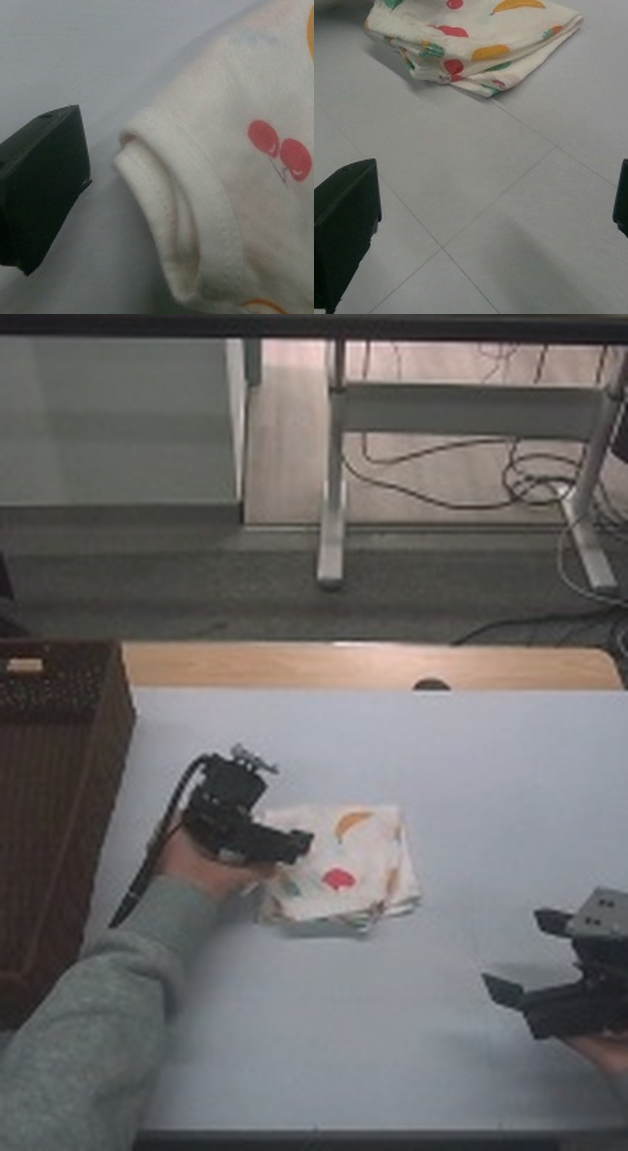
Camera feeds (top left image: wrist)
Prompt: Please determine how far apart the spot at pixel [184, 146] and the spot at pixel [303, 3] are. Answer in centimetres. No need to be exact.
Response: approximately 8 centimeters

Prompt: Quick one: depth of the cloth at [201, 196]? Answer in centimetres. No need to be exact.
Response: approximately 8 centimeters

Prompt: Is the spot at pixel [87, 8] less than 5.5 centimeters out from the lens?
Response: no

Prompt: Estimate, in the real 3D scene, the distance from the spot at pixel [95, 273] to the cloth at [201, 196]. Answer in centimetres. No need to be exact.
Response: approximately 5 centimeters

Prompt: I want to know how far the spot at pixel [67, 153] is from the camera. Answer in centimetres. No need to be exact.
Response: approximately 9 centimeters

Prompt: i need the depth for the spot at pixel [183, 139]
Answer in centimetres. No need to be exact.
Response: approximately 9 centimeters

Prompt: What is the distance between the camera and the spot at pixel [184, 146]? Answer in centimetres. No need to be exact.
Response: approximately 9 centimeters

